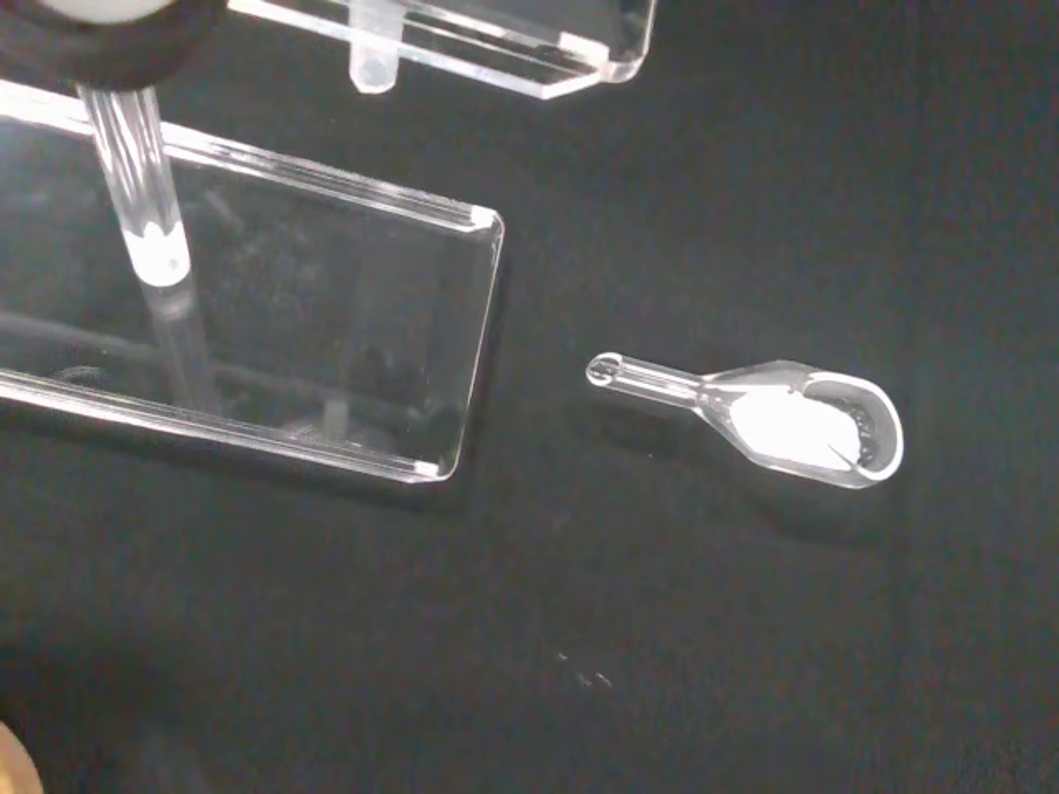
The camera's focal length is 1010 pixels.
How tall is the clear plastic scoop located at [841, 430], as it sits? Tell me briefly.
It stands 2.5 cm high.
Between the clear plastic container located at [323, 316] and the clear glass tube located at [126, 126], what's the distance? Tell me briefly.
My estimate is 9.6 cm.
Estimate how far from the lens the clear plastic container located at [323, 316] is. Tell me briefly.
Approximately 32.0 cm.
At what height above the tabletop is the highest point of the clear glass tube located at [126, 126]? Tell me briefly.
It reaches 9.3 cm.
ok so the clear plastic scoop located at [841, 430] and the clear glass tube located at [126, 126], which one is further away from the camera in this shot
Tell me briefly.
Looks like the clear plastic scoop.
